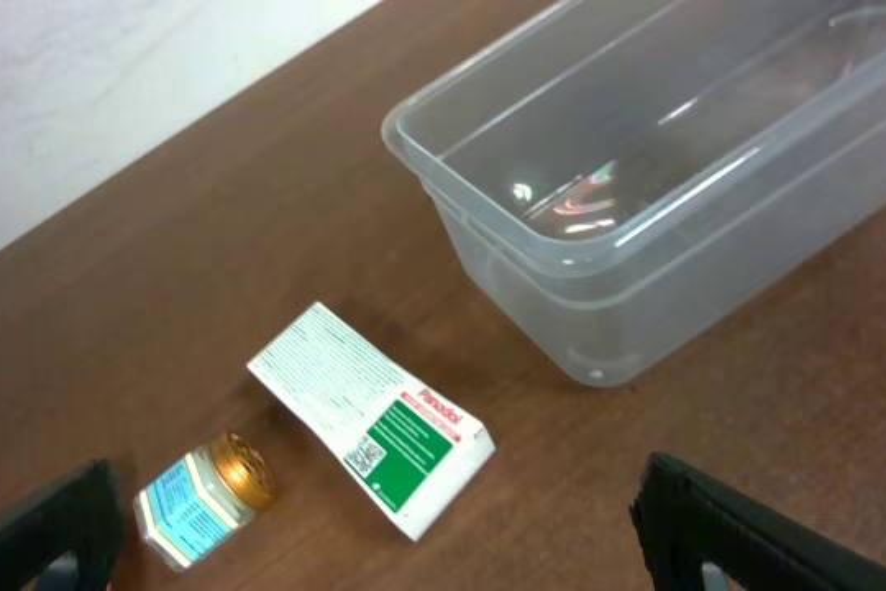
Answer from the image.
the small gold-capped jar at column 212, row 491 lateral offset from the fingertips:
3 inches to the left
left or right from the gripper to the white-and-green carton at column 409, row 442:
Right
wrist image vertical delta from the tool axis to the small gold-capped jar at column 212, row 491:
4 inches down
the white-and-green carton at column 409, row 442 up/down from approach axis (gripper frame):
3 inches down
